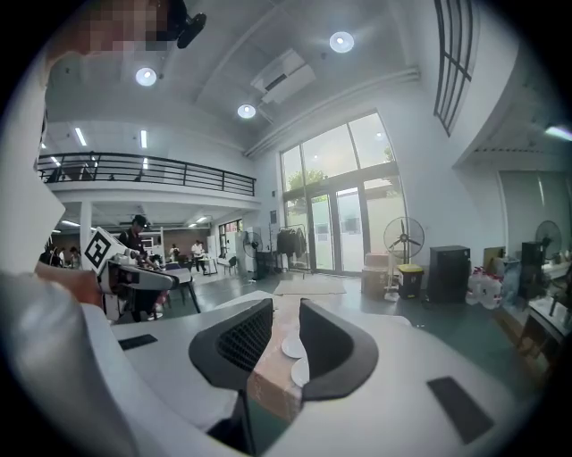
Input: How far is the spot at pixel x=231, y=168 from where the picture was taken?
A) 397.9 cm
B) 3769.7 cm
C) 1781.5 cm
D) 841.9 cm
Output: A) 397.9 cm
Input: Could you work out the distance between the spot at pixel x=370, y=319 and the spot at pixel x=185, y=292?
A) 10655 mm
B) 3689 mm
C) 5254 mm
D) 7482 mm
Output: B) 3689 mm
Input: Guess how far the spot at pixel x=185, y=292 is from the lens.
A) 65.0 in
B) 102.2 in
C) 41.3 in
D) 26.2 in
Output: B) 102.2 in
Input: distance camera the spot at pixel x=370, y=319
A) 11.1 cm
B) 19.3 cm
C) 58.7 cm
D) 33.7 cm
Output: C) 58.7 cm
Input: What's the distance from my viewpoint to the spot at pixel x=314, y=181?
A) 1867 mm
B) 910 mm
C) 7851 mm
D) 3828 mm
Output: D) 3828 mm
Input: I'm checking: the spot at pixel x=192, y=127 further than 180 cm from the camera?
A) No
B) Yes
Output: B) Yes
